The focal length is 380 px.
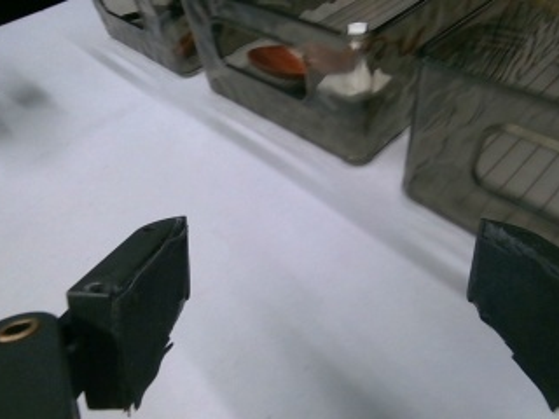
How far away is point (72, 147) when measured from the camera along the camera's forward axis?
0.273m

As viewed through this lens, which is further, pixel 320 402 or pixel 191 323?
pixel 191 323

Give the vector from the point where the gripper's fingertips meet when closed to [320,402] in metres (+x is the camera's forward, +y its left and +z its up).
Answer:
(0.028, -0.003, -0.065)

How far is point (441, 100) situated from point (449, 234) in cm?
6.6

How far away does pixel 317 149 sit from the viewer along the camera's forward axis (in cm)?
23.1

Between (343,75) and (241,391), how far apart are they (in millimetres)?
144

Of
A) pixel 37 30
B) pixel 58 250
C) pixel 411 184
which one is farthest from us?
pixel 37 30

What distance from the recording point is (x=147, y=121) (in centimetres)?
28.0

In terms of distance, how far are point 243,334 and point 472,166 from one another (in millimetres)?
118

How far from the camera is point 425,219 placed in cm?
18.5

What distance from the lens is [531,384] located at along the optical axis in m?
0.132

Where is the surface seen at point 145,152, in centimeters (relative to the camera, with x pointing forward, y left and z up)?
(25.5, 8.9, 3.8)

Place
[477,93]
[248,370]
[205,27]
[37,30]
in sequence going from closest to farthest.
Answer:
[477,93]
[248,370]
[205,27]
[37,30]

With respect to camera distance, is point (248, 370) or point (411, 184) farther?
point (411, 184)

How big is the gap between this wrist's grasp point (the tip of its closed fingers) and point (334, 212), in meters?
0.087

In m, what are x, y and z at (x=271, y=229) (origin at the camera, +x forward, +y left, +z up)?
(0.196, 0.004, -0.010)

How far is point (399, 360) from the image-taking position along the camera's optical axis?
0.144 m

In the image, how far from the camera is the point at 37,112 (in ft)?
1.032

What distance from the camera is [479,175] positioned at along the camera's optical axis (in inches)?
6.26

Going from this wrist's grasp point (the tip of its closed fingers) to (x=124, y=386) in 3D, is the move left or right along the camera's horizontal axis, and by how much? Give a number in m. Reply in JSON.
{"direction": "left", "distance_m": 0.039}

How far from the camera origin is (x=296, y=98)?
0.710 feet

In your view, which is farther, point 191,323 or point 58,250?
point 58,250

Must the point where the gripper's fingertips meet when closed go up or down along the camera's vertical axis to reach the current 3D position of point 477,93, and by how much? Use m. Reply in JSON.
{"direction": "up", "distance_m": 0.047}

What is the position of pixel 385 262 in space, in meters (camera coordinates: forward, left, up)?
(0.173, -0.049, -0.025)

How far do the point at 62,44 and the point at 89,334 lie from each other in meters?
0.436

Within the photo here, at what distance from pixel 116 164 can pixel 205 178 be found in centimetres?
6.8

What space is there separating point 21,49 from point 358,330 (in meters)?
0.454
